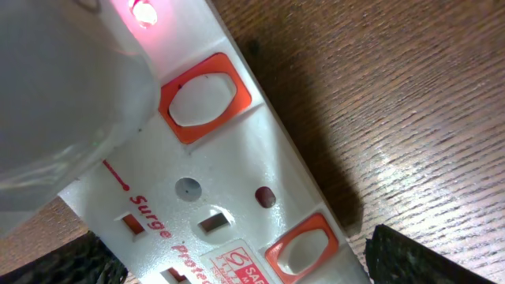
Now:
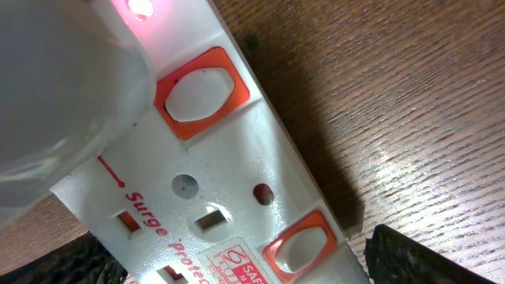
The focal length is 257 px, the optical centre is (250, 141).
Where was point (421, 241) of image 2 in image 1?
[423, 242]
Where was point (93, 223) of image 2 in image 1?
[97, 225]
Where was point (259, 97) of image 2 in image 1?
[261, 101]
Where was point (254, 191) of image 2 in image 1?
[256, 194]
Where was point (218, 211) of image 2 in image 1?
[220, 213]
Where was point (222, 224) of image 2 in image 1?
[225, 226]
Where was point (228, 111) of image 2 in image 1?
[230, 116]
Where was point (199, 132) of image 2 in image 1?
[202, 136]
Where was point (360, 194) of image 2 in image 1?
[362, 196]
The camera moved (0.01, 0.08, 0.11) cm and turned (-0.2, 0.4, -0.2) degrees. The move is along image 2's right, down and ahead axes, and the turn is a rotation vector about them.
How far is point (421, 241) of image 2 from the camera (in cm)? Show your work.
Match in image 1: (423, 242)
Lens distortion: small
With the camera's turn undone = (423, 242) rotated by (0.2, -0.4, 0.2) degrees = (420, 241)
Parallax in x = 420 - 421 = -1 px, too small to triangulate
Depth ≈ 10.3 cm
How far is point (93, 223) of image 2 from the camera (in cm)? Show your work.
Match in image 1: (97, 225)
Lens distortion: small
With the camera's turn undone = (97, 225) rotated by (0.2, -0.4, 0.2) degrees = (94, 224)
Parallax in x = 94 - 93 = 1 px, too small to triangulate
Depth ≈ 7.5 cm
